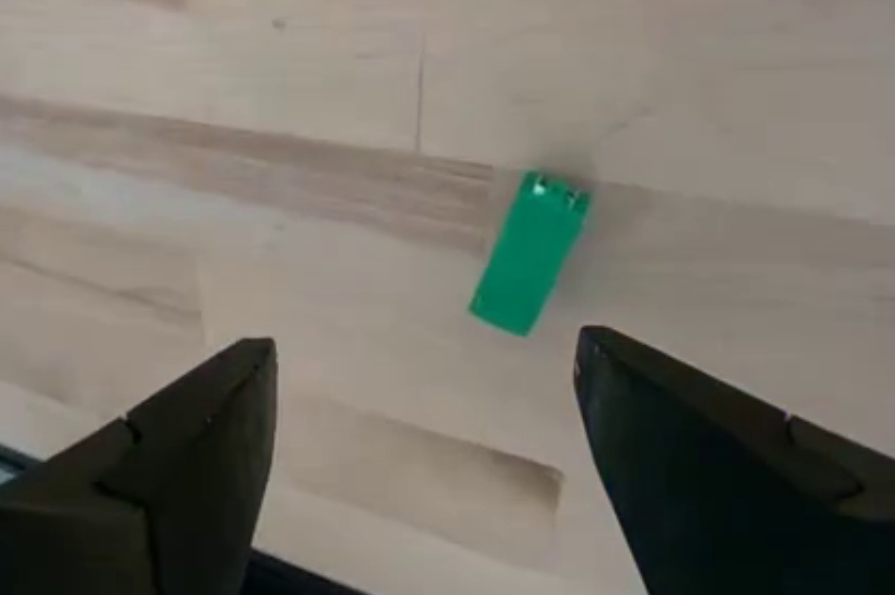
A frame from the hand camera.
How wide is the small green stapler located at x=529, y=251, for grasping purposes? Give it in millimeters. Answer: 16
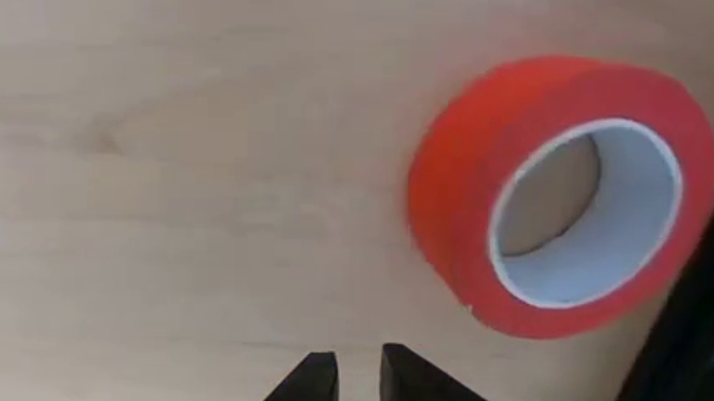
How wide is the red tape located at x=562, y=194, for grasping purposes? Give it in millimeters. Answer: 64
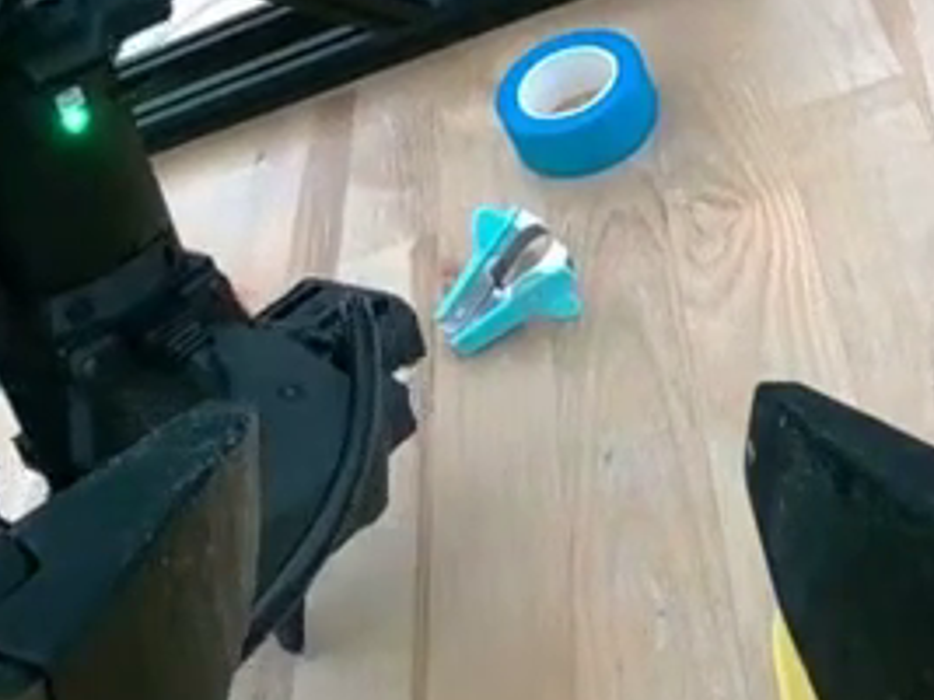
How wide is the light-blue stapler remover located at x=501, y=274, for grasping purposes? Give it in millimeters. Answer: 50
